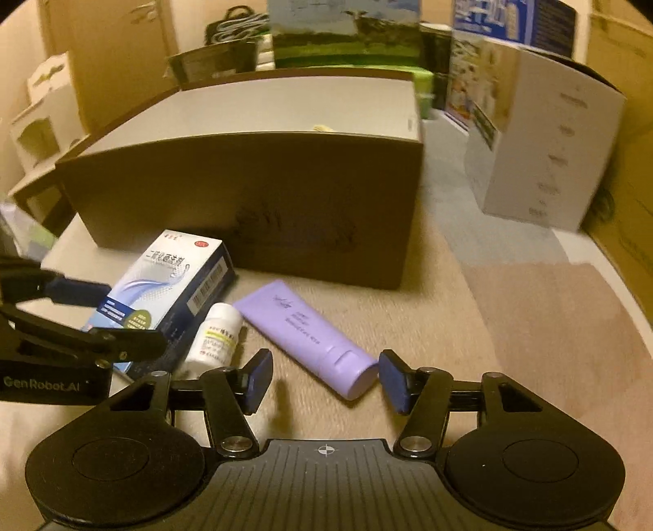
Which is closer: the spot at (x=304, y=315), the spot at (x=293, y=86)? Answer in a sentence.
That's the spot at (x=304, y=315).
What depth would a depth sensor at the camera report for the spot at (x=101, y=315)? Tell me briefly.
Roughly 6.8 inches.
how far between the spot at (x=101, y=315) and the spot at (x=293, y=86)
Tell me briefly.
About 13.5 inches, straight-line.
the spot at (x=527, y=73) vs the spot at (x=143, y=245), which is further away
Answer in a sentence.
The spot at (x=143, y=245) is the more distant one.
Depth reading at the spot at (x=181, y=304)? Tell me briefly.
7.2 inches or so.
What is the depth value of the spot at (x=458, y=76)? Tell me briefly.
Somewhere near 16.6 inches.
how far is the spot at (x=458, y=76) from the spot at (x=143, y=245) in real life
Tell me briefly.
Close to 22.2 inches.
